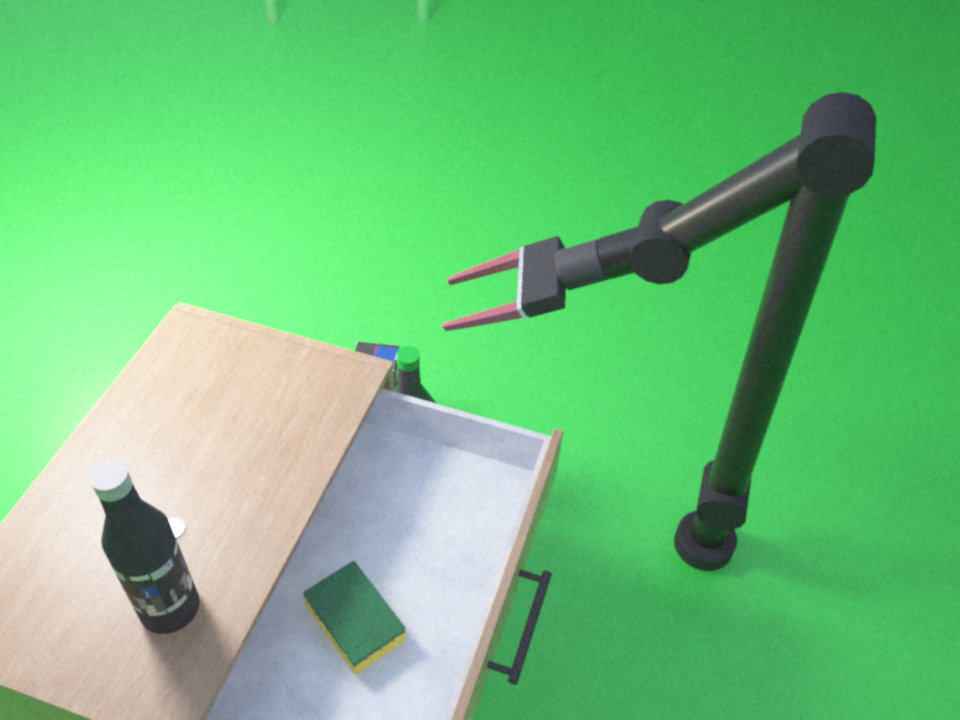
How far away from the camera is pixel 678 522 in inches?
54.96

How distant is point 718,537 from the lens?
51.35 inches

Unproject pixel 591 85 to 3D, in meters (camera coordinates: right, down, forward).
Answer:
(0.264, -0.651, 2.194)

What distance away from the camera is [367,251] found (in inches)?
69.97

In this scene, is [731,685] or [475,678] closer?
[475,678]

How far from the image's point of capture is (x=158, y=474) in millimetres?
1035

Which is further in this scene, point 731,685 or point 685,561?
point 685,561

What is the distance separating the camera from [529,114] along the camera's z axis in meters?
2.105

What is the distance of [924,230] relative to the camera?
1.877 metres

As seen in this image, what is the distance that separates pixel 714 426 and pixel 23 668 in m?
1.056

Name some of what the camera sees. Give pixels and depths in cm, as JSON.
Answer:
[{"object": "sponge", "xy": [355, 617], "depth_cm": 100.6}]

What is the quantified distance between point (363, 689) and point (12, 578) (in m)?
0.378

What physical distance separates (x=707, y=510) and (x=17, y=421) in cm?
107.7

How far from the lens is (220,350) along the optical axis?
1162 mm

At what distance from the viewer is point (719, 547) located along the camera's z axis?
52.34 inches

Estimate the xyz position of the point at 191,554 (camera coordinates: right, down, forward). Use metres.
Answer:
(-0.303, 0.204, 0.970)

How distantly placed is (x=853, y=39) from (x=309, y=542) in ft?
6.631

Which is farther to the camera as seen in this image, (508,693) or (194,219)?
(194,219)
